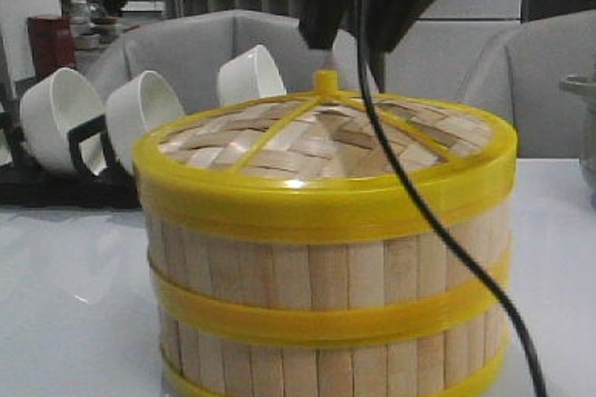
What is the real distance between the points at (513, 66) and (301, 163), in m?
0.805
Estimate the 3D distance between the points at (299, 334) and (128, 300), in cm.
25.3
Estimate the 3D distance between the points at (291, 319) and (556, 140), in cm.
81.2
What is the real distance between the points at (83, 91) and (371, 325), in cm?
61.4
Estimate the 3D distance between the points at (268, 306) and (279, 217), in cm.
4.7
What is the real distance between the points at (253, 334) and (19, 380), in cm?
18.4
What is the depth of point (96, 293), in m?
0.587
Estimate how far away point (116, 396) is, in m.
0.449
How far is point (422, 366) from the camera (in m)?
0.400
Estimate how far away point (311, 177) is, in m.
0.362
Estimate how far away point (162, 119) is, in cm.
82.8
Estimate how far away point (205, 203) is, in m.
0.357
